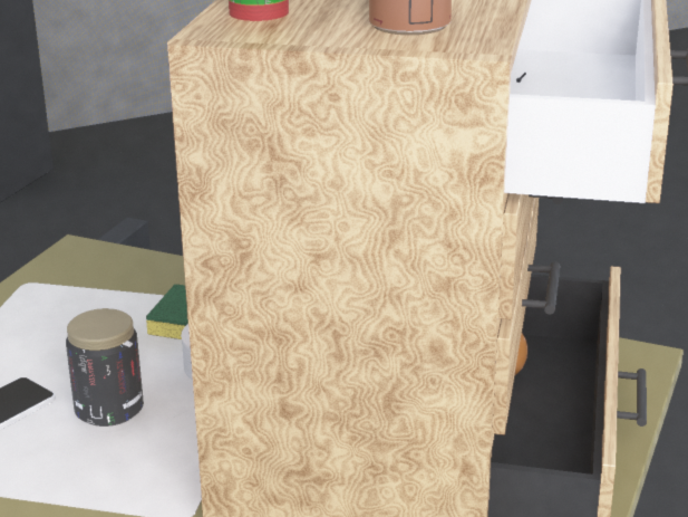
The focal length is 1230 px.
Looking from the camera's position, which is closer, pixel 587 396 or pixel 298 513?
pixel 298 513

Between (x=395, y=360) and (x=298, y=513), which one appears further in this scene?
(x=298, y=513)

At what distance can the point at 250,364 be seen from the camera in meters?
1.199

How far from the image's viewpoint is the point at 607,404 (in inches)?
50.73

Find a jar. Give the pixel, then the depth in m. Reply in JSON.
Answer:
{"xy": [104, 366], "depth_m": 1.433}

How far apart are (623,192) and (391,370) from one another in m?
0.273

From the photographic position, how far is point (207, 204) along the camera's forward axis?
112.9 cm

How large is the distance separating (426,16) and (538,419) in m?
0.571

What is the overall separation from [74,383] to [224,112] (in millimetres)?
515

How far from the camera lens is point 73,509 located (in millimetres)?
1338

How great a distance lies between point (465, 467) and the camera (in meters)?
1.199

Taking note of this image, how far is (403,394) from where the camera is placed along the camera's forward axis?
1.177m

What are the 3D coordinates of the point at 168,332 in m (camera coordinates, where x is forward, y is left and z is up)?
(1.656, 0.236, -0.099)

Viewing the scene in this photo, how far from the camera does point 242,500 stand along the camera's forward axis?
4.190 ft

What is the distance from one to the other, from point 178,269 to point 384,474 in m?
0.714

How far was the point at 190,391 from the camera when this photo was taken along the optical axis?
1.544 metres

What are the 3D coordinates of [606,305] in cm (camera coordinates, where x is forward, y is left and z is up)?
(151.9, -32.1, -5.7)

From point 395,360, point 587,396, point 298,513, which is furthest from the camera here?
point 587,396
